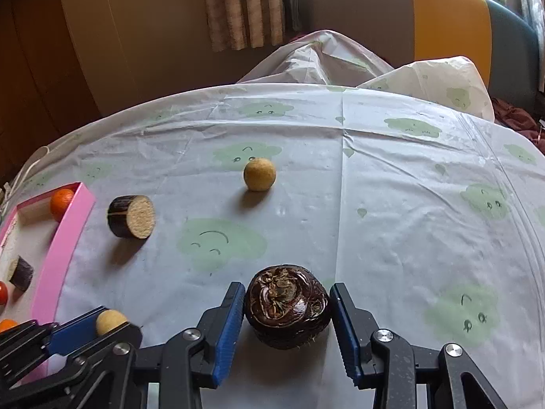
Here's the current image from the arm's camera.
Camera-to-dark brown round fruit range, in inches? Reply in plain English.
Its depth is about 3.9 inches.
Would you mind estimating how wide the dark brown round fruit is, in inches? Reply in plain English.
Roughly 1.5 inches.
